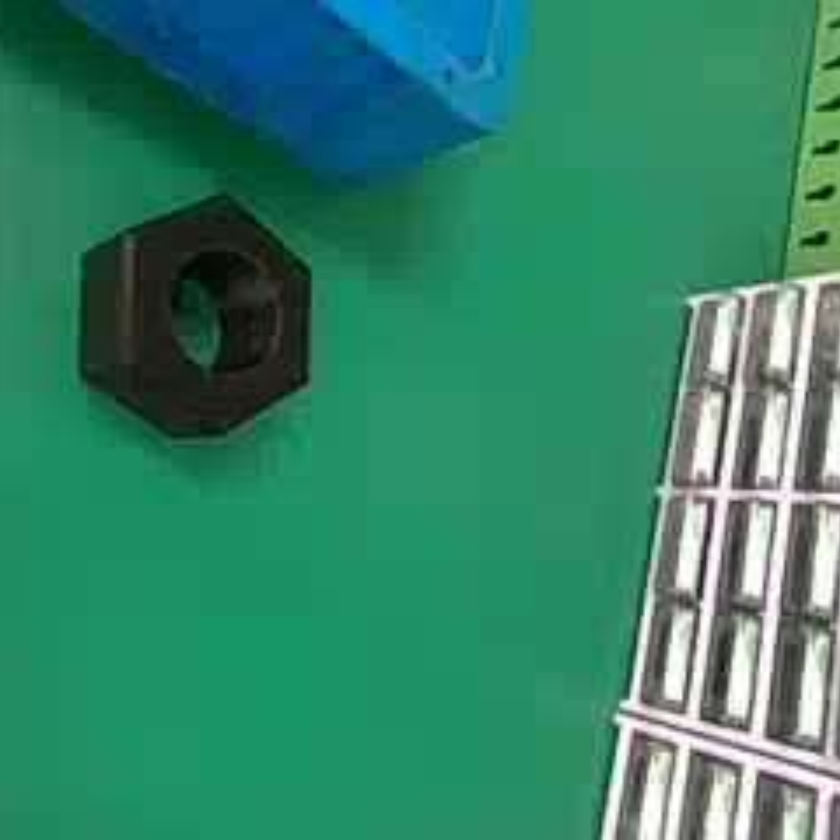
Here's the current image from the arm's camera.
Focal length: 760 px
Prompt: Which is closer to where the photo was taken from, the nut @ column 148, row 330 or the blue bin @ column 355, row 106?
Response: I'd say the nut.

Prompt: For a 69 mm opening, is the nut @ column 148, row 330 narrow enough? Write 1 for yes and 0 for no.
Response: 0

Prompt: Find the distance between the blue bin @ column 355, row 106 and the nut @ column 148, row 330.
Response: Looks like 5.3 in.

